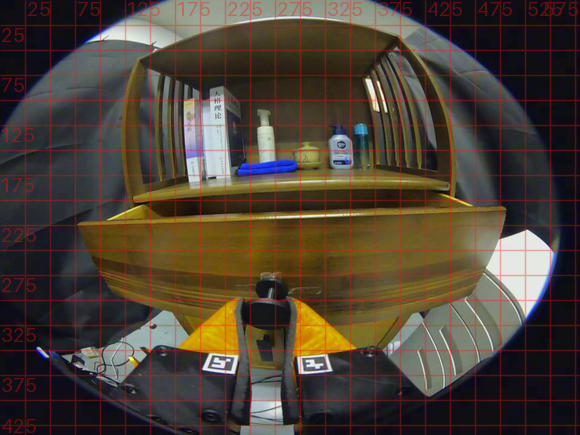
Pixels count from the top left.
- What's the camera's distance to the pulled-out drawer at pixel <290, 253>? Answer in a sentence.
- Along the camera's viewing axis, the pulled-out drawer at pixel <290, 253> is 144 mm out.
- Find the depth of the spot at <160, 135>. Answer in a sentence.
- Seen from the camera, the spot at <160, 135> lies at a depth of 327 mm.
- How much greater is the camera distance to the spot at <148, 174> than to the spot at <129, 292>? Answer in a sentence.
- In this image, the spot at <148, 174> is behind the spot at <129, 292> by roughly 576 mm.
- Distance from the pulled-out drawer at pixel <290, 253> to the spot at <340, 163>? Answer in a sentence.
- Between the spot at <340, 163> and the pulled-out drawer at pixel <290, 253>, the distance is 409 mm.
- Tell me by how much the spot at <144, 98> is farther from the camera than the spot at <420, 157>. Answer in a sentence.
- Along the viewing axis, the spot at <144, 98> lies beyond the spot at <420, 157> by 321 mm.
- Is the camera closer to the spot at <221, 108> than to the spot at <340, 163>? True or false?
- True
